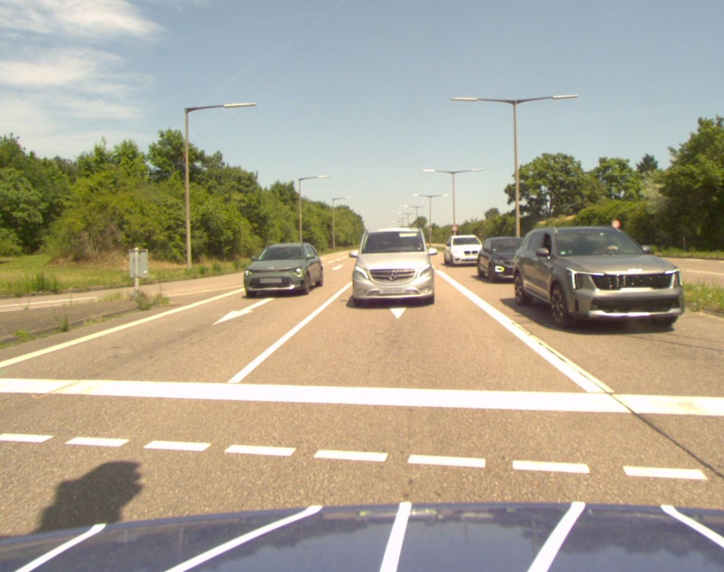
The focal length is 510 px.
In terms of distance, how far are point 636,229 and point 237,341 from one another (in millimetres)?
38250

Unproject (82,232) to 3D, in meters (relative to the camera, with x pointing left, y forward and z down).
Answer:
(16.06, 31.35, -3.26)

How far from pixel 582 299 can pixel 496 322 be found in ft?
7.42

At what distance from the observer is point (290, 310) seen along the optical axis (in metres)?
12.8

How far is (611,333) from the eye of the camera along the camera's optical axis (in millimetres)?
8160

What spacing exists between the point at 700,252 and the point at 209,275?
27.8 metres

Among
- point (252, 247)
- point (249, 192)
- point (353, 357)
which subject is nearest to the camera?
point (353, 357)

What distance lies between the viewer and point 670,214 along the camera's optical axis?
34.2 m

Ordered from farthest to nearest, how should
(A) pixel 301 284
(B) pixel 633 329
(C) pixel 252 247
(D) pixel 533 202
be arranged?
(D) pixel 533 202, (C) pixel 252 247, (A) pixel 301 284, (B) pixel 633 329

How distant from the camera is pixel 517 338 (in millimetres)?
8127

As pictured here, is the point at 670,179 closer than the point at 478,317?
No

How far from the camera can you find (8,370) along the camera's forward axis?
7886mm

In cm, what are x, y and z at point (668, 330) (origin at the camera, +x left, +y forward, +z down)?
(-497, 786, 71)

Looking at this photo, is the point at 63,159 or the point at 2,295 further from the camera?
the point at 63,159

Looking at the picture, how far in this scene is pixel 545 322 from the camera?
30.9 feet

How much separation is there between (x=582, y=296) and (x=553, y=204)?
7005cm

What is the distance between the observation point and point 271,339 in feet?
29.8

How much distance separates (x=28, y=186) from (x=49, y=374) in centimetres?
5710

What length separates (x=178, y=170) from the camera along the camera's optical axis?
41494 mm

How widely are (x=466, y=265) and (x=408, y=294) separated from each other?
17345 millimetres

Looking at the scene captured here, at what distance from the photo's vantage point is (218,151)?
135 feet

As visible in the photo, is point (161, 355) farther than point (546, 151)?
No

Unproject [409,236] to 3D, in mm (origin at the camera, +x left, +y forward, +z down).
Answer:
(-1282, 12729, -1269)
